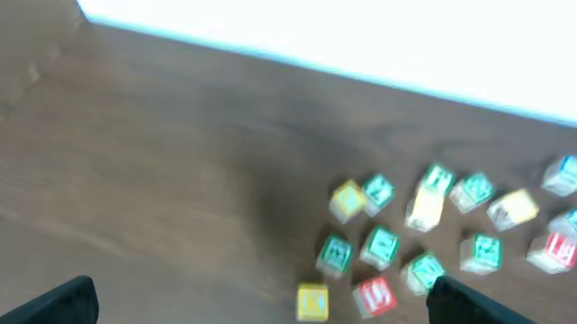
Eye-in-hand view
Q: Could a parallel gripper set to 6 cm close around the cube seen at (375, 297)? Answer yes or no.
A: Yes.
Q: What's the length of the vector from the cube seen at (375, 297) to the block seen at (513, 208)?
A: Looks like 20.5 cm.
